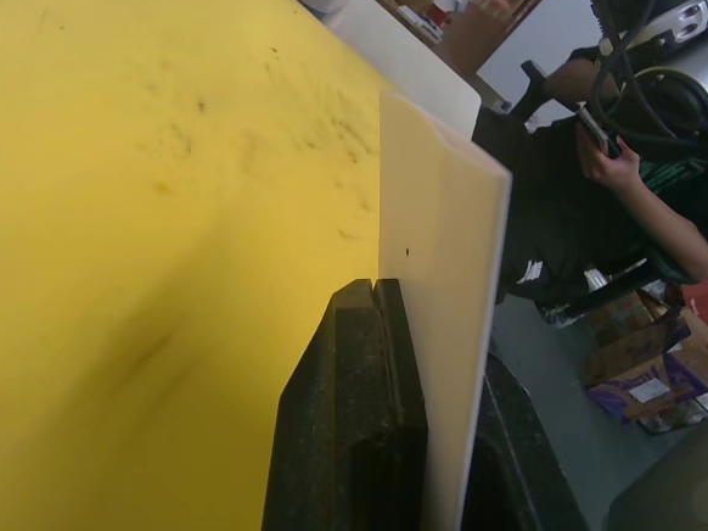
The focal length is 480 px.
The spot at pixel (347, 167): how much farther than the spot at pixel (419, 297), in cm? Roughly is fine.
20

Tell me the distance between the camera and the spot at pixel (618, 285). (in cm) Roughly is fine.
112

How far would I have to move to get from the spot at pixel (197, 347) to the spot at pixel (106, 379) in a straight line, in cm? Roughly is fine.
3

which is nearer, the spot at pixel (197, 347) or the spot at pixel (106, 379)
spot at pixel (106, 379)

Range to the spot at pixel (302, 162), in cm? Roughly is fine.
25

